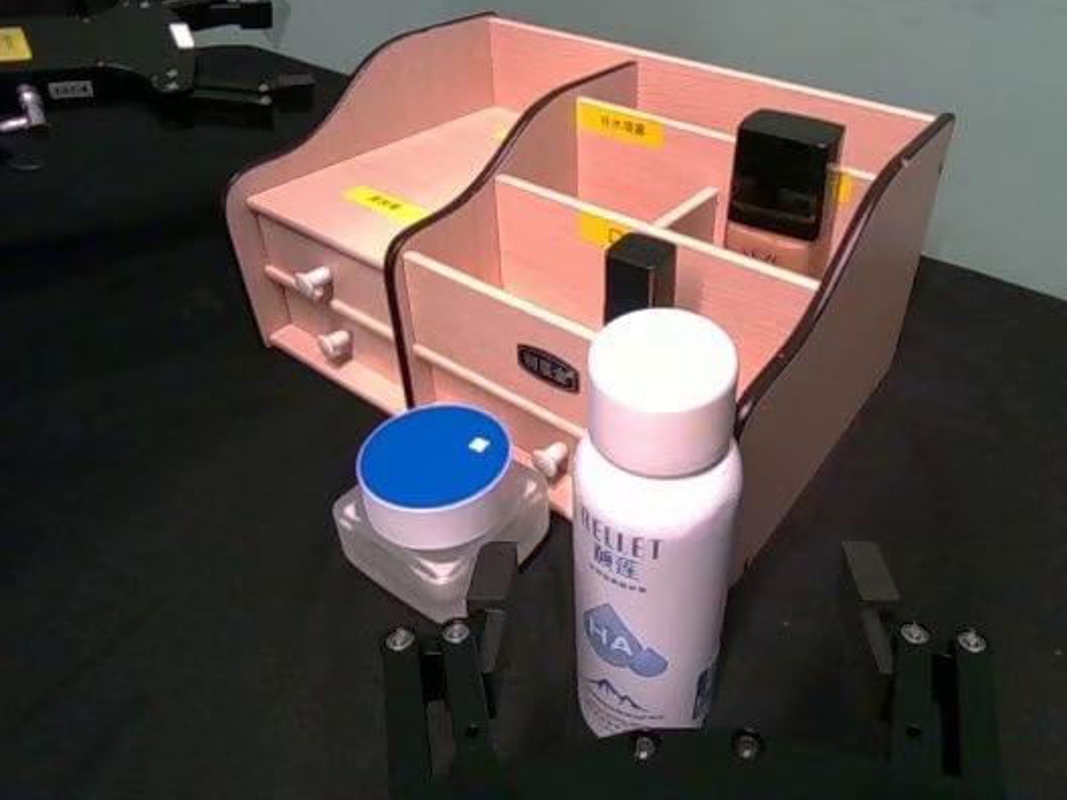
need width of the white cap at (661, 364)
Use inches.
1.2

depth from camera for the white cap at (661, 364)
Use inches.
7.1

